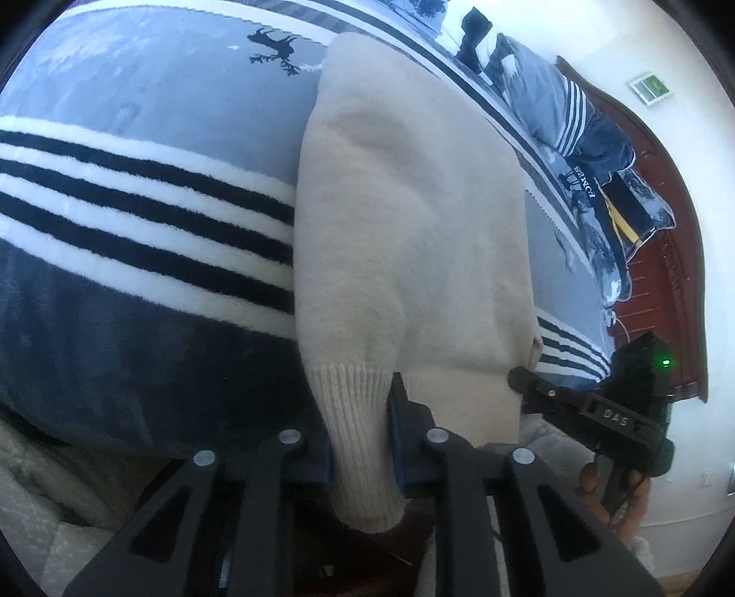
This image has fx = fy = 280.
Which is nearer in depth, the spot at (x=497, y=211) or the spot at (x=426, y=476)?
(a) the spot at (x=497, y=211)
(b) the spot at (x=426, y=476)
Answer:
b
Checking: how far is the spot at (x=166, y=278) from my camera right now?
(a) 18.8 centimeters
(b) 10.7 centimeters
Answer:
b
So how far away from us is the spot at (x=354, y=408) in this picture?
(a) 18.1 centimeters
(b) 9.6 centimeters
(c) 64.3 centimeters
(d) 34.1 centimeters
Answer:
b
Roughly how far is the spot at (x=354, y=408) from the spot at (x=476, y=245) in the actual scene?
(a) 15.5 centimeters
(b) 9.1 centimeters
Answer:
a
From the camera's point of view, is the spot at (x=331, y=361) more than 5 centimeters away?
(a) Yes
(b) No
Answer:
a
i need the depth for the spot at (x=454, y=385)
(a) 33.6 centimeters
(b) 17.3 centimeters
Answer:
b
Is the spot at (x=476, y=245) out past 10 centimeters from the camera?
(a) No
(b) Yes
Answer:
b
